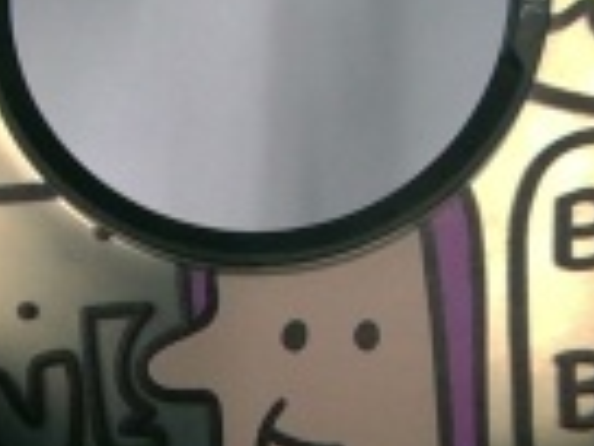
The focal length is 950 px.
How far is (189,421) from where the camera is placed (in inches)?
3.33

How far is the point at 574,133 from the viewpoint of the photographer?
3.57 inches

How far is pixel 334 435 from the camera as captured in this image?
0.281 ft

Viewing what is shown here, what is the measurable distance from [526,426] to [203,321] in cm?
3.0

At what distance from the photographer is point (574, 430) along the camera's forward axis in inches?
3.44

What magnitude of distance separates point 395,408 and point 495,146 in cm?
2.5

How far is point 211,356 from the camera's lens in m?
0.085

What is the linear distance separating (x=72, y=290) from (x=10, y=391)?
0.036ft

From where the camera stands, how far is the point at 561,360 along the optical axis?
88 mm

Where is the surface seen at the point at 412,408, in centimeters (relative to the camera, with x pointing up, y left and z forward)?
(-1.7, -1.0, 8.6)

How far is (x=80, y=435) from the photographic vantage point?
0.275 feet

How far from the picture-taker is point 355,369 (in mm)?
86

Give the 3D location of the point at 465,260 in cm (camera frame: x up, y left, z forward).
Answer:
(-0.3, -1.5, 8.8)

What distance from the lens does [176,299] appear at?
3.37 inches

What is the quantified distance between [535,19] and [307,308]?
3.4 centimetres

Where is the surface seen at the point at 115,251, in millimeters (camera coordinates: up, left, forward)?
(-3, 17, 86)
